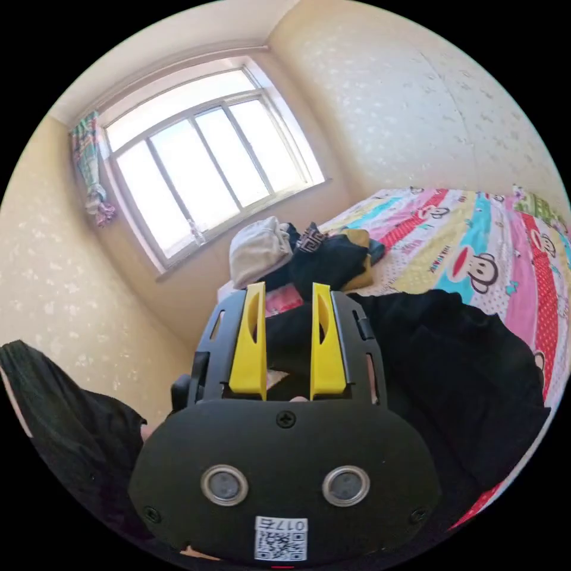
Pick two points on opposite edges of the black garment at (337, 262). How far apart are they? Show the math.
Physical size ~ 26.7 cm
Opposite edges: (290, 278), (367, 252)
Size in the image = sqrt((367 - 290)**2 + (278 - 252)**2) = 81 px
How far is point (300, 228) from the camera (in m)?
1.606
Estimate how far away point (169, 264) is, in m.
1.264
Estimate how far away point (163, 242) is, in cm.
121.5
